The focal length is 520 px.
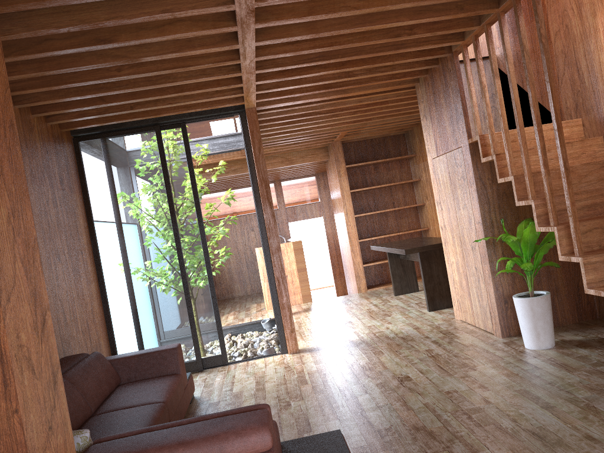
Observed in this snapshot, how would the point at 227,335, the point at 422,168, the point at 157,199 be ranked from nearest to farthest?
the point at 157,199 → the point at 227,335 → the point at 422,168

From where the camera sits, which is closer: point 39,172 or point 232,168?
point 39,172

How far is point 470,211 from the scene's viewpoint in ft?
14.1

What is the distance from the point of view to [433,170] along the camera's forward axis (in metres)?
5.00

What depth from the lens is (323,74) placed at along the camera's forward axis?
14.2ft

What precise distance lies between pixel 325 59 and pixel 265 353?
110 inches

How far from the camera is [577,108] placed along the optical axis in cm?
403

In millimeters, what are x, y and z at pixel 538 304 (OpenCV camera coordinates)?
(1591, 524, 3646)

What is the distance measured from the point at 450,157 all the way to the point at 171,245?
260cm

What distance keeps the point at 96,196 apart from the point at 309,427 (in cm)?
293

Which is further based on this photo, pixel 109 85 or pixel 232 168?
pixel 232 168

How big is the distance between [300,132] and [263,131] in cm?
55

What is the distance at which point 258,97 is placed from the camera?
456 cm

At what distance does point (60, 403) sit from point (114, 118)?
3420 millimetres

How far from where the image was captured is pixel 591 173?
3.57 meters

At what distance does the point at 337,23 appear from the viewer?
3.22 meters

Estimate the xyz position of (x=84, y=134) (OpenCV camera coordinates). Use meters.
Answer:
(-2.03, -0.85, 4.70)

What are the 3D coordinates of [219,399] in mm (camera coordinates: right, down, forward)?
(-673, 1249, 3852)

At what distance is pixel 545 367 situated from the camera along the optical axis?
332 cm

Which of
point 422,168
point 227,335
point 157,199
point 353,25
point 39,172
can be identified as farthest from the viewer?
point 422,168

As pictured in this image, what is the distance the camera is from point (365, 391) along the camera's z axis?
3.46 m

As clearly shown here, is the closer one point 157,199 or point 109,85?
point 109,85

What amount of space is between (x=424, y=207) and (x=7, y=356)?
7264 mm
